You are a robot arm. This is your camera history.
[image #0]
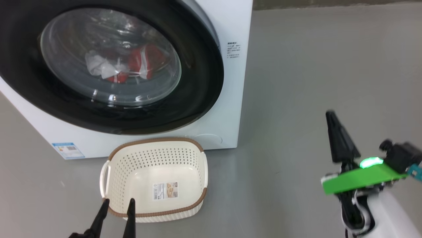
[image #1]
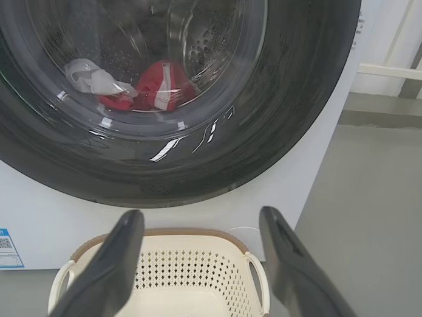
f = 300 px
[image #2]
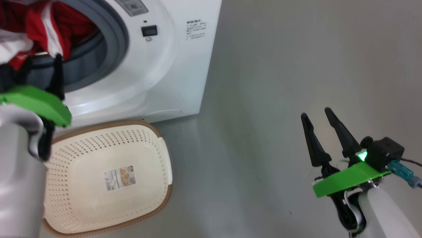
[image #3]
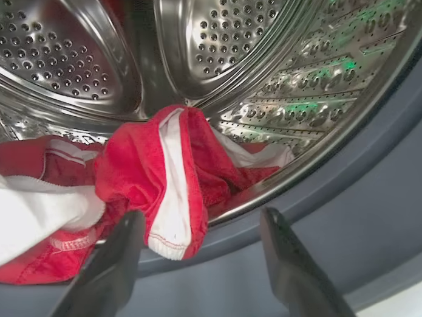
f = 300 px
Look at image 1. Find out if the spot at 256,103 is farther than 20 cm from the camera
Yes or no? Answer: Yes
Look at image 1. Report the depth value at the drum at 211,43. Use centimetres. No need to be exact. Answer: 41
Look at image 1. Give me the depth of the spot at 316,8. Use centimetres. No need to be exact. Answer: 30
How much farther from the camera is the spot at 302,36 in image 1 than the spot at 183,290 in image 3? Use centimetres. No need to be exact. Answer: 15
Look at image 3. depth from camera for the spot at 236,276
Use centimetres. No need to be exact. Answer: 17
